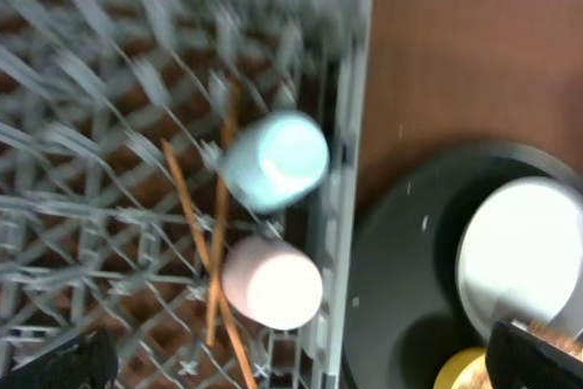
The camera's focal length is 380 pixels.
(1) Measure how far the cup at (x=275, y=159) is from the gripper's fingertips. In mm, please.
Solution: 193 mm
